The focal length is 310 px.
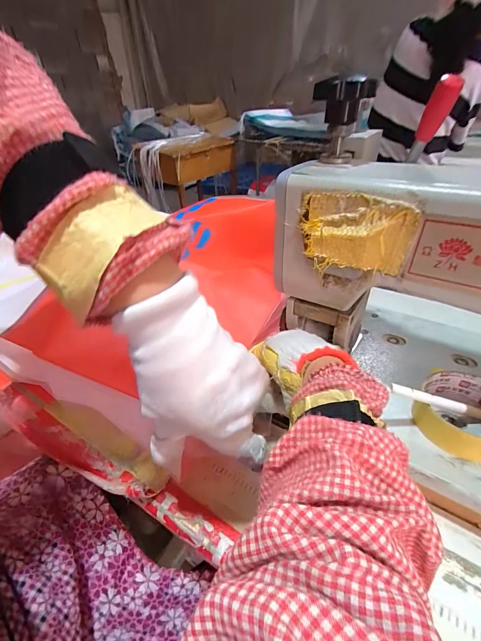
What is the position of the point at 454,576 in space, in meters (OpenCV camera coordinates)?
(0.169, 0.203, 0.232)

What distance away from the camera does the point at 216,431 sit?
0.595ft

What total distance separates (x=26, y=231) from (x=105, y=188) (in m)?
0.04

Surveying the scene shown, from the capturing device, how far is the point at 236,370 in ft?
0.63

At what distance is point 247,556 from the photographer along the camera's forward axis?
127 millimetres

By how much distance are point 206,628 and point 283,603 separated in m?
0.04

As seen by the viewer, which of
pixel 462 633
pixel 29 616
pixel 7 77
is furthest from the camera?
pixel 29 616

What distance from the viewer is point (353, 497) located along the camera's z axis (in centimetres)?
13.4

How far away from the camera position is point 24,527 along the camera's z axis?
0.33 meters

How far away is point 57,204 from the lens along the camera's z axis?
0.447ft

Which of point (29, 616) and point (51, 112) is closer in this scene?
point (51, 112)

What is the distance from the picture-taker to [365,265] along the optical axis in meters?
0.25

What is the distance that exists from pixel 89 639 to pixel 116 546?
0.10 metres

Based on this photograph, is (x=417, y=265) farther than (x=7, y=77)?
Yes

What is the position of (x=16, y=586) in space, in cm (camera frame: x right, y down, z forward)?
(-21.4, 25.4, 27.2)

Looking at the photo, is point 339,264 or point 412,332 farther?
point 412,332

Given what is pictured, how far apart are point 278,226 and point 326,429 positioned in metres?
0.19

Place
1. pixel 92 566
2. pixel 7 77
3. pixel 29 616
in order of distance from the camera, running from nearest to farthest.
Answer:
pixel 7 77, pixel 29 616, pixel 92 566

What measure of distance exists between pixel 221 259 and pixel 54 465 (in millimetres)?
359

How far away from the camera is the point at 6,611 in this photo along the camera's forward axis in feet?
0.84

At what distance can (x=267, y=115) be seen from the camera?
84.70 inches

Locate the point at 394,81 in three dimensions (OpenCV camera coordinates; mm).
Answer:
(583, -904, 1247)

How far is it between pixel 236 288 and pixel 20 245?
31.6 centimetres
